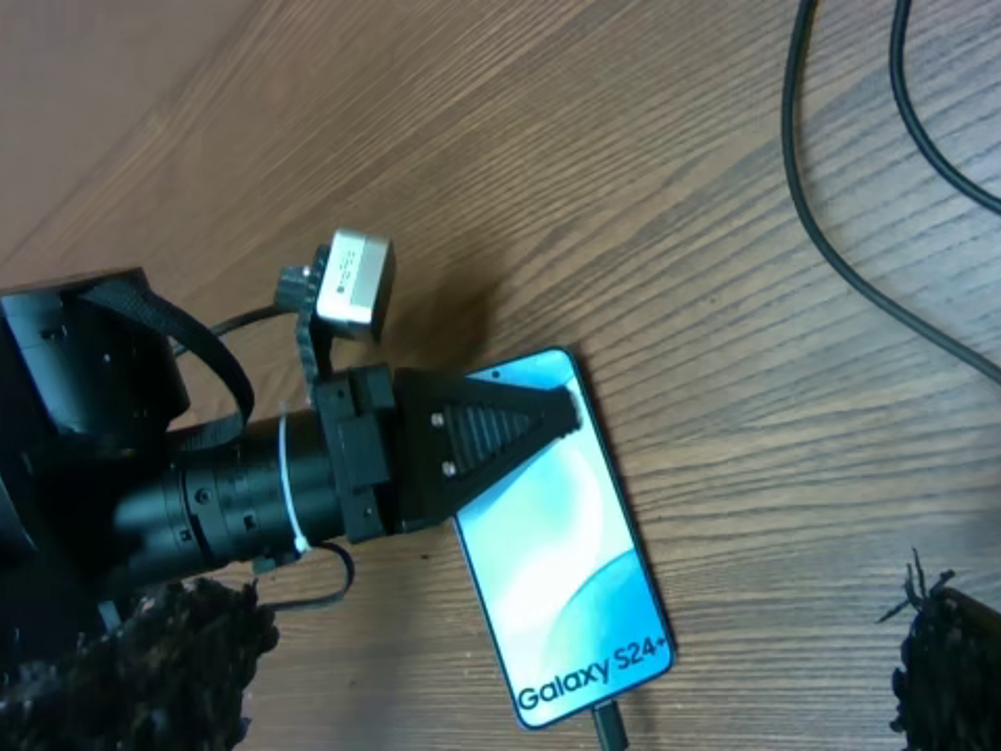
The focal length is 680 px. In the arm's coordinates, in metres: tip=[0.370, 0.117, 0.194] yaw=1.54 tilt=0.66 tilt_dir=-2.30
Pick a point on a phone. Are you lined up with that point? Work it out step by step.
Phone: at (574, 612)
Spot straight below the gripper: (853, 451)
Error right in the image ≈ -0.121 m
Error up in the image ≈ -0.083 m
Image right, in the arm's axes = (cos(yaw), sin(yaw)) = (cos(1.54), sin(1.54)) = (0.031, 1.000)
Image up, in the arm's axes = (-sin(yaw), cos(yaw)) = (-1.000, 0.031)
Move = error right × image right + error up × image up = -0.121 × (0.031, 1.000) + (-0.083) × (-1.000, 0.031) = (0.079, -0.124) m
New position = tip + move = (0.370, 0.117) + (0.079, -0.124) = (0.449, -0.007) m
Length of the move = √(0.079² + (-0.124)²) = 0.147 m
Lined up (within 0.02 m)? 0.147 ≥ 0.02, so no
